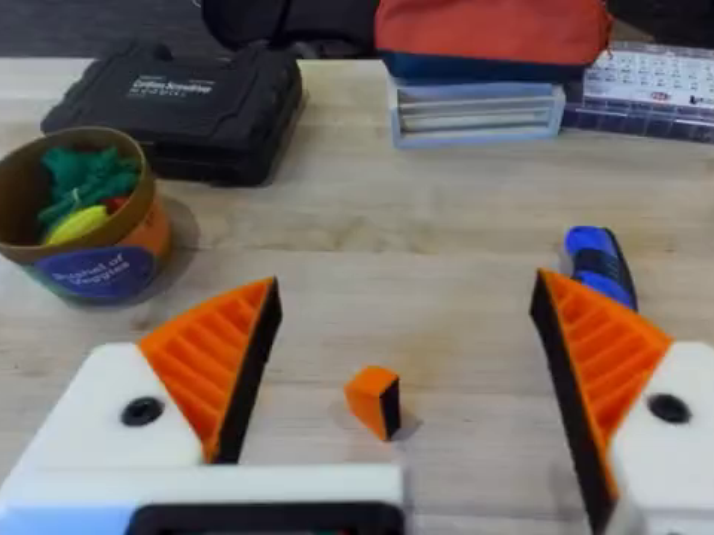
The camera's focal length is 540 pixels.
How far off is point [543, 443] from whoever took this picture? In inches, please. Answer in JSON.
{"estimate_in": 15.6}
Depth check: is point [130, 168] in front of point [609, 143] from the camera's point of view? Answer in JSON.
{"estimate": true}
How far is point [333, 82] from where the picture was taken? In inches, please. Answer in JSON.
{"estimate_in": 26.6}
Which is nearer in depth, point [280, 130] or point [637, 456]? Answer in JSON.
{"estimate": "point [637, 456]"}
Estimate depth: point [243, 149]. In inches, please. Answer in JSON.
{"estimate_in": 21.1}
I'd like to know the distance between point [243, 149] and point [130, 168]. In inches, please. Answer in JSON.
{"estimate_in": 4.2}
I'm wondering how far point [609, 143] is from point [543, 443]. In inches, please. Answer in JSON.
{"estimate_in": 13.7}
